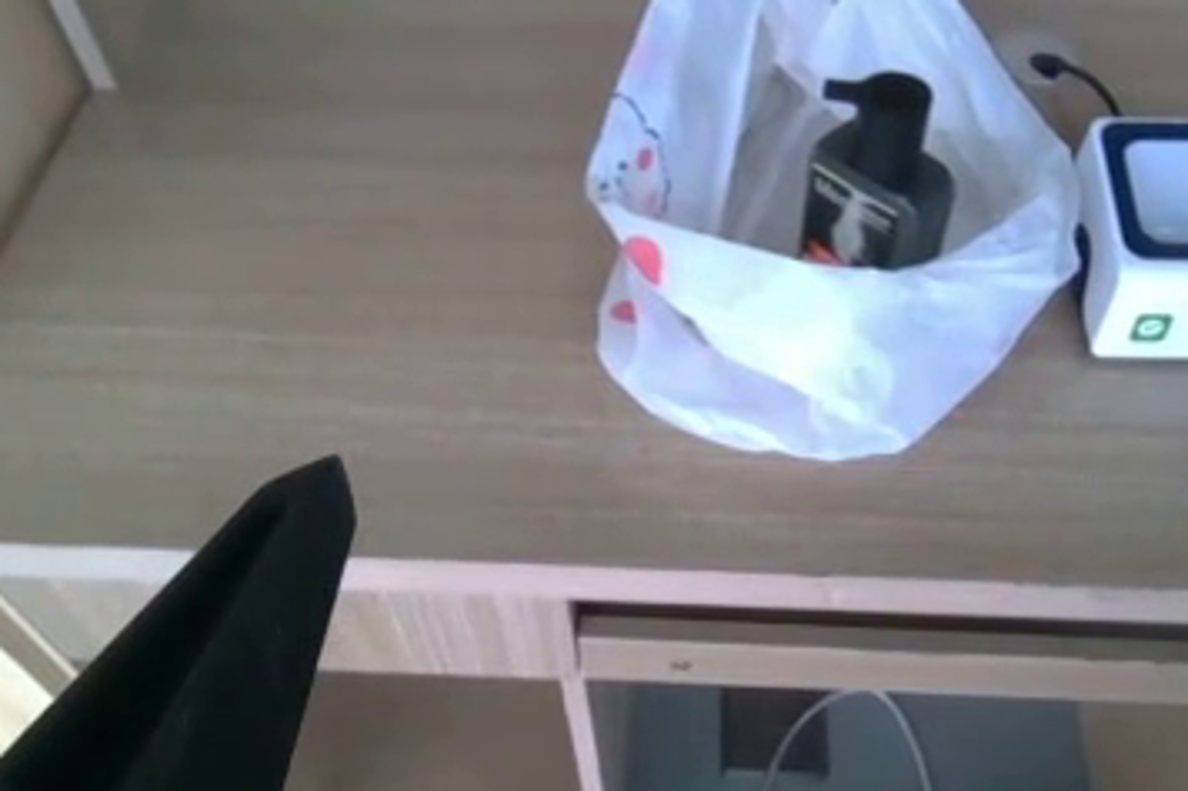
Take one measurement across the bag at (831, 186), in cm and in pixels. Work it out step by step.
Physical size ≈ 23.8 cm
Edges: (588, 186), (1076, 186)
Apparent size = 1076 − 588 = 488 px
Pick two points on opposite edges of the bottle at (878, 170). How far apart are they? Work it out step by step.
Physical size ≈ 5.9 cm
Edges: (813, 163), (949, 178)
Apparent size = √((949 − 813)² + (178 − 163)²) = 137 px
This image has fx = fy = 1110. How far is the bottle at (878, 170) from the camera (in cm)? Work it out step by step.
Distance = focal length × physical size ÷ apparent size = 1110 × 5.9 ÷ 137 = 47.8 cm
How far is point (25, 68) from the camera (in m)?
0.61
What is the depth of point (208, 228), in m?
0.60
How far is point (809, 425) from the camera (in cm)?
47.2
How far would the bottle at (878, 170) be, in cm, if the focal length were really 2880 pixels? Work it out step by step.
Distance = focal length × physical size ÷ apparent size = 2880 × 5.9 ÷ 137 = 124.0 cm
